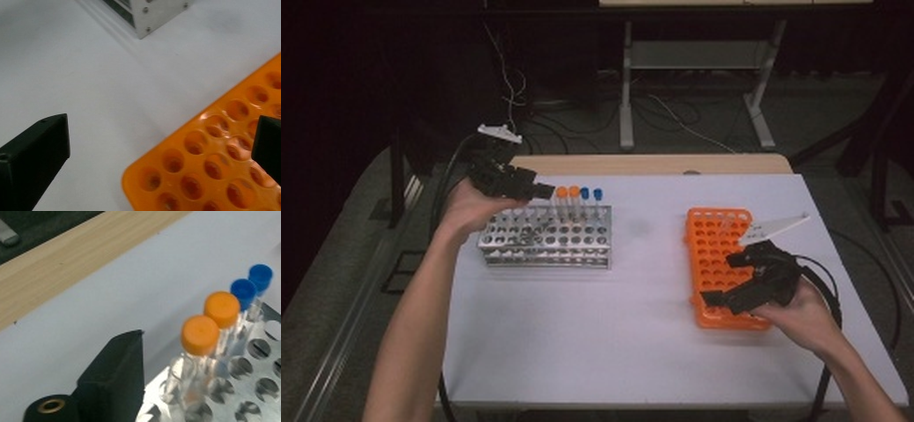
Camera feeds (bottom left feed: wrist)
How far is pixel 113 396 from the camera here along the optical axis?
0.234 feet

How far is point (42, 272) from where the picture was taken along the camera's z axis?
371 mm

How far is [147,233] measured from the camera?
0.408 meters

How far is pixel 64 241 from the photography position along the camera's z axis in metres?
0.400

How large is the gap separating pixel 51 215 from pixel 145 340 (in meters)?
1.280

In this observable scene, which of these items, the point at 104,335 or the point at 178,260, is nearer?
the point at 104,335

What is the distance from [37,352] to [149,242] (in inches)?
7.28

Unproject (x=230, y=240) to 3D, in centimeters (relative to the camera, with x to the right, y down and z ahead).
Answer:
(12.1, -10.3, 37.1)

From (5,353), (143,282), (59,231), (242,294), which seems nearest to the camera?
(242,294)

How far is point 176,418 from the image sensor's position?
0.579 feet

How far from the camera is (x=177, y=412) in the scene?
17.9cm

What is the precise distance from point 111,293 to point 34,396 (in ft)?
0.420

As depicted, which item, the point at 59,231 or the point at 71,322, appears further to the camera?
the point at 59,231

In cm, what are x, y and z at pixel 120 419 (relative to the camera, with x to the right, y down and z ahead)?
(-0.5, 2.8, 7.6)

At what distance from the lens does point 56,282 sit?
1.191ft

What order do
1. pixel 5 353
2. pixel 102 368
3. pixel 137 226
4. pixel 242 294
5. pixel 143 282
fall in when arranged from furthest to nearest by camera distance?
pixel 137 226
pixel 143 282
pixel 5 353
pixel 242 294
pixel 102 368

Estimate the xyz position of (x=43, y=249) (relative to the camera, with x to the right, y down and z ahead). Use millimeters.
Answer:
(-120, -84, 393)

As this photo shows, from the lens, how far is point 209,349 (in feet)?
0.492

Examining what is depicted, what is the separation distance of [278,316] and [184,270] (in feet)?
0.490

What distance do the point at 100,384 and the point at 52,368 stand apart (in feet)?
0.733

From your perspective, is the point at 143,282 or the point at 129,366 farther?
the point at 143,282

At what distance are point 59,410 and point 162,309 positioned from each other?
24.9 centimetres

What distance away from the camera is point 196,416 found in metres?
0.177
